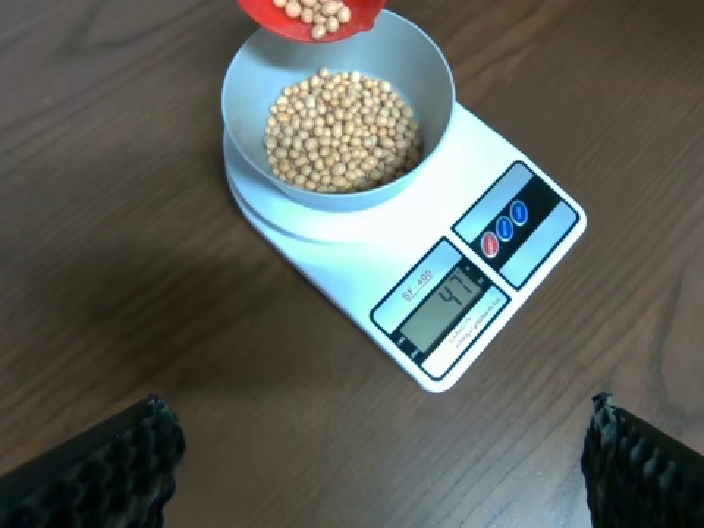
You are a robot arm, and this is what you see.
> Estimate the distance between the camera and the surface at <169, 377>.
28.7 centimetres.
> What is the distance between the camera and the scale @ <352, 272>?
27.9 centimetres.
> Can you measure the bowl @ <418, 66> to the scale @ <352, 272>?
12.4 centimetres.
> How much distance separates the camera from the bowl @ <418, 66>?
27.1 centimetres.
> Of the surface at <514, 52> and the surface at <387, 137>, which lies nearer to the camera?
The surface at <387, 137>.
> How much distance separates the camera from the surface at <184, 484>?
26.8 centimetres.
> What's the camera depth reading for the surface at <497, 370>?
27.9 centimetres.
